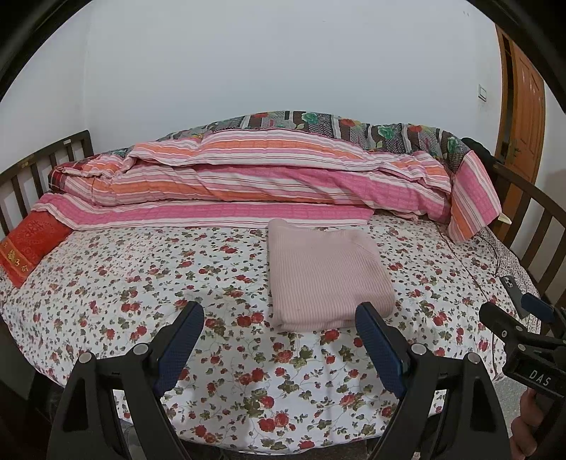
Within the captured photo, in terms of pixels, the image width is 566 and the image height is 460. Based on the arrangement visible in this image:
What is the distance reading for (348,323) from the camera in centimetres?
30.4

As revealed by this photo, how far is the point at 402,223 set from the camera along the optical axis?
617mm

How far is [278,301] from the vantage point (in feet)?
1.023

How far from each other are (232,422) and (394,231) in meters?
0.601

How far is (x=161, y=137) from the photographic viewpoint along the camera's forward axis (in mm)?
773

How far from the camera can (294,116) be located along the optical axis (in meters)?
0.637

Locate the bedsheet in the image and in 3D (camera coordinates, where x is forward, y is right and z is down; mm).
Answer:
(106,282), at (351, -369, 79)

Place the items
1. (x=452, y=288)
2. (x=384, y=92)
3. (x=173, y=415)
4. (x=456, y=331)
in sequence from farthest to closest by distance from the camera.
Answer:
1. (x=384, y=92)
2. (x=452, y=288)
3. (x=456, y=331)
4. (x=173, y=415)

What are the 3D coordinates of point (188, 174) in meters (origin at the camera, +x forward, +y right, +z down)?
(0.568, -0.264, -0.205)

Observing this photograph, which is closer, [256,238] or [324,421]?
[324,421]

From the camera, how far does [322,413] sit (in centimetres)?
21.7

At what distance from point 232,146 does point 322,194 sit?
29.1 cm

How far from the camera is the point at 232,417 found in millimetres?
206

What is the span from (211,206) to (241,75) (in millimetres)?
534

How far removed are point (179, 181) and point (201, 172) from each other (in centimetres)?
7.1

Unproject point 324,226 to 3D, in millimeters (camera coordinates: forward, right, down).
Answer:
(567, 118, -50)

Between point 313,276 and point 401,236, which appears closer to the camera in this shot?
point 313,276

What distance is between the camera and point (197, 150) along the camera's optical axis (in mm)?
566
